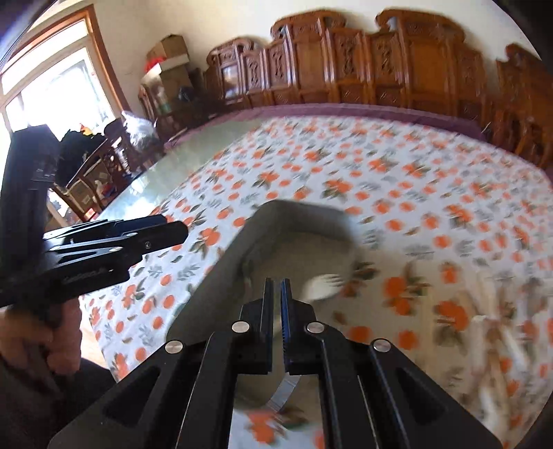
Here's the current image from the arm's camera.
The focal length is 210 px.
Say whether the spot at pixel column 148, row 178 is located less than 100 centimeters from the camera that shot this.
Yes
Less than 9 centimeters from the camera: is that where the spot at pixel column 303, row 354 is?
Yes
How far away from the viewer does the spot at pixel column 371, row 251 sit, in cm?
Approx. 23.3 centimeters
So how far away from us is the spot at pixel column 232, row 273 in this picture, in cm?
Approx. 23.0 centimeters
